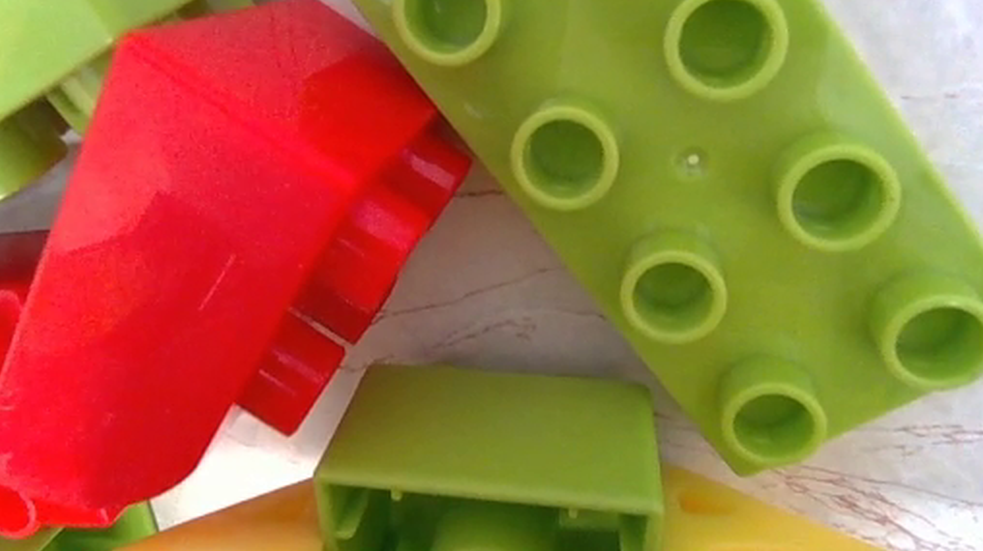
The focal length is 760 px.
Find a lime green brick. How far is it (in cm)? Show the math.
Position in the image: (602, 14)
Endpoints: (546, 236), (839, 31)
Span in the image = sqrt((839 - 546)^2 + (236 - 31)^2) = 358 px
Actual span ≈ 3.0 cm
Depth = focal length * actual span / span in the image = 760 * 3.0 / 358 = 6.4 cm
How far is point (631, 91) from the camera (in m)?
0.066
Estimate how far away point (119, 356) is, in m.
0.062
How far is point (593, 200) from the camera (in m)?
0.066
